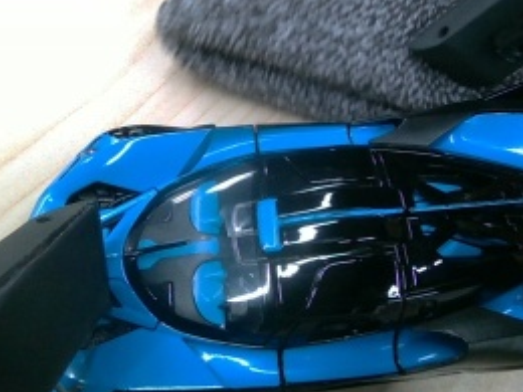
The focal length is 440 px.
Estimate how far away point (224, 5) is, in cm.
12.7
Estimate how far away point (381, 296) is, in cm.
8.5
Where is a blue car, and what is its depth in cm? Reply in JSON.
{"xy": [318, 244], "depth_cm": 8.5}
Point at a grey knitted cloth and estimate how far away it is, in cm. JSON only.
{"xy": [290, 23], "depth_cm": 12.3}
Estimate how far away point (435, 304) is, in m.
0.087
